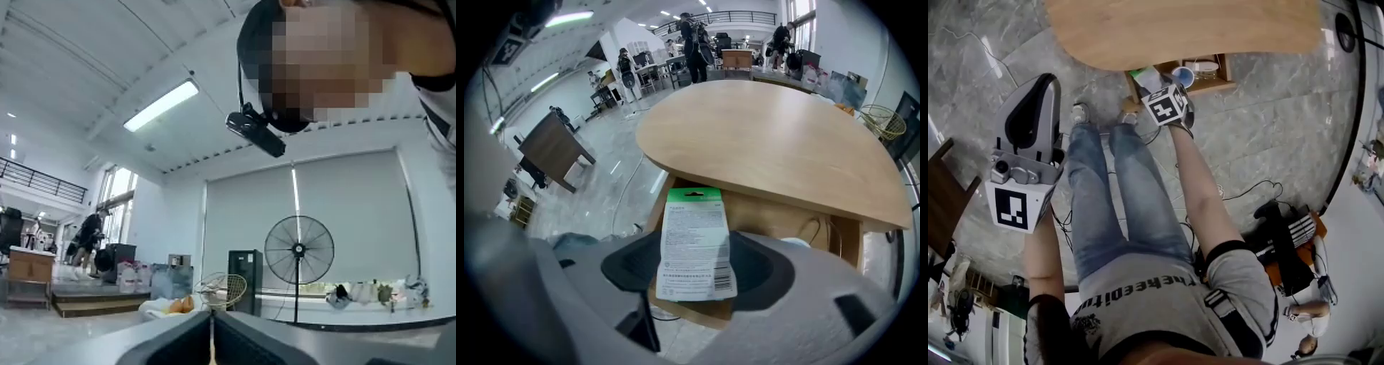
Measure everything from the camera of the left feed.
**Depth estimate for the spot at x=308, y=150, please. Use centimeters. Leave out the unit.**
279.1

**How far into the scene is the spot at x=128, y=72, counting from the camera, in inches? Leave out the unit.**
71.1

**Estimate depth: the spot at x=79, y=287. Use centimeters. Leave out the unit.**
187.3

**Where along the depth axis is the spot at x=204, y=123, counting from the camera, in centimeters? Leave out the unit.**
267.6

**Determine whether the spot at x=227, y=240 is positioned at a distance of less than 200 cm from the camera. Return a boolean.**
false

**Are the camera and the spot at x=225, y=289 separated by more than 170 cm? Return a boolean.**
true

